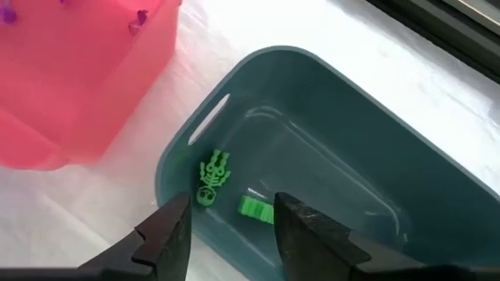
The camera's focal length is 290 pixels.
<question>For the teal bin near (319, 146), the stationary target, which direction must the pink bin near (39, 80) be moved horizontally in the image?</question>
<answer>Right</answer>
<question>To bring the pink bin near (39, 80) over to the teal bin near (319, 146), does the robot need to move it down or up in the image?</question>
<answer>Down</answer>
